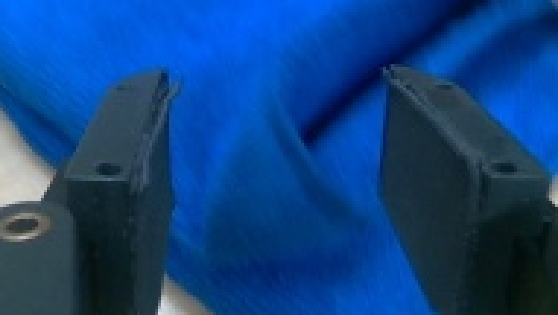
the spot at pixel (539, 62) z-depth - 20.1cm
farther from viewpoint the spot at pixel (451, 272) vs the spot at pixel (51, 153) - the spot at pixel (51, 153)
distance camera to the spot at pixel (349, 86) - 17.0cm
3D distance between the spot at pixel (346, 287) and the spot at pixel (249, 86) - 5.6cm
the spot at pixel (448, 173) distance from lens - 8.2cm
